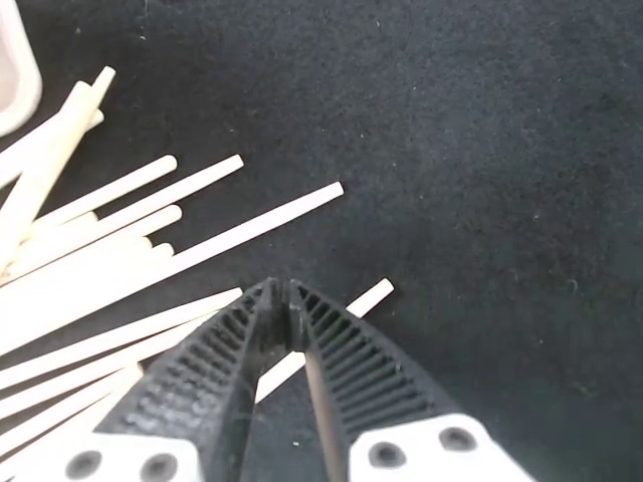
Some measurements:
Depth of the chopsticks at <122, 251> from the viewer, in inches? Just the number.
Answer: 6.3
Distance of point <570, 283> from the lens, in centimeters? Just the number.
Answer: 14.4
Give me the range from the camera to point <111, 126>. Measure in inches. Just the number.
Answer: 6.7
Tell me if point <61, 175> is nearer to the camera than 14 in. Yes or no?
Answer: yes
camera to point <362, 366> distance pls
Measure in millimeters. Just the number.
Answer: 97
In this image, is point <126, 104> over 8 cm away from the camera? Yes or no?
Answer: yes
